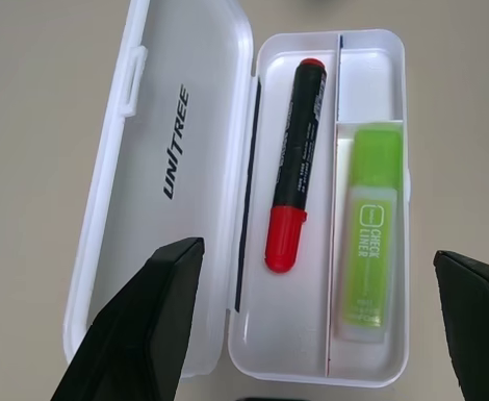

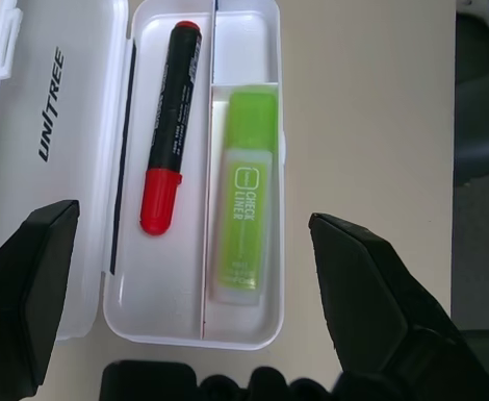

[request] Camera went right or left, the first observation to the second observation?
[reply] right
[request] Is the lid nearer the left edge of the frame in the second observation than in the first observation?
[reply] yes
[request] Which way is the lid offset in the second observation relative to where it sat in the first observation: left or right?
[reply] left
